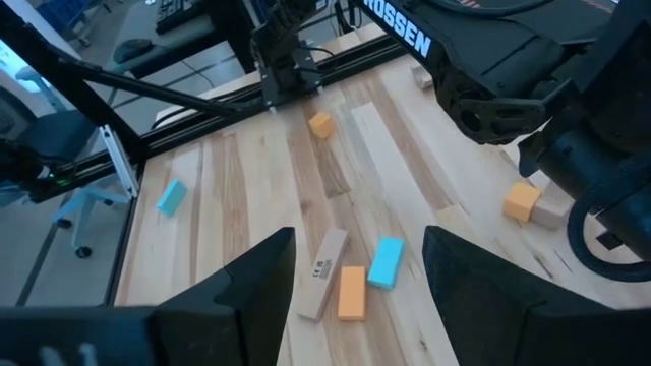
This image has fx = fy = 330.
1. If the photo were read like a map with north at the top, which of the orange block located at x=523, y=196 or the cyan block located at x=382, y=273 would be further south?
the cyan block
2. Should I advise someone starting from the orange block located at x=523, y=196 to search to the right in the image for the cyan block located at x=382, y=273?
no
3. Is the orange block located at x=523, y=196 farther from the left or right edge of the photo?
left
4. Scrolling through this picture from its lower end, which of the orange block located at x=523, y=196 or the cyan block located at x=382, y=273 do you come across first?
the cyan block
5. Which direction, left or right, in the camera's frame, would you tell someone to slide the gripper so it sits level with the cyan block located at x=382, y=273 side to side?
right
